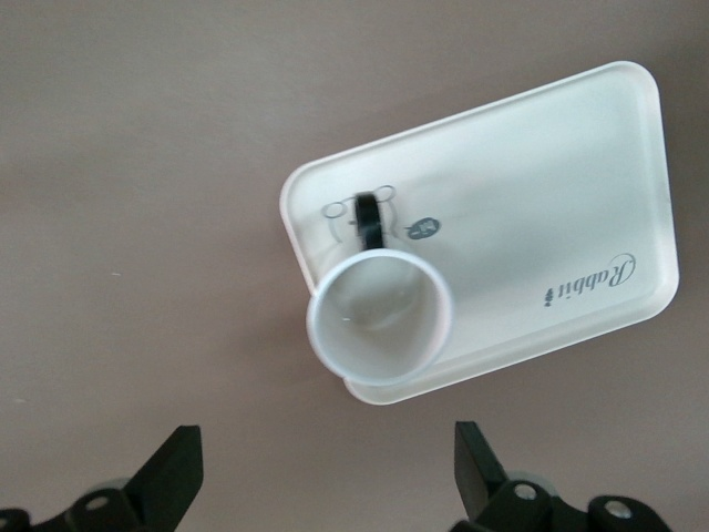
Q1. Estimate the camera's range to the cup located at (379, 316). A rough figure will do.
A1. about 37 cm

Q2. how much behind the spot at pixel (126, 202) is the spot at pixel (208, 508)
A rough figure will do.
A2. about 8 cm

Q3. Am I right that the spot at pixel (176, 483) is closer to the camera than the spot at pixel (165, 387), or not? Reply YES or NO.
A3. YES

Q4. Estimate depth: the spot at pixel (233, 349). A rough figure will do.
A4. about 37 cm

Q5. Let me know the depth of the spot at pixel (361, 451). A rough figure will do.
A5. about 41 cm

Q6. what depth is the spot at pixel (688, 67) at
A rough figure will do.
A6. about 34 cm

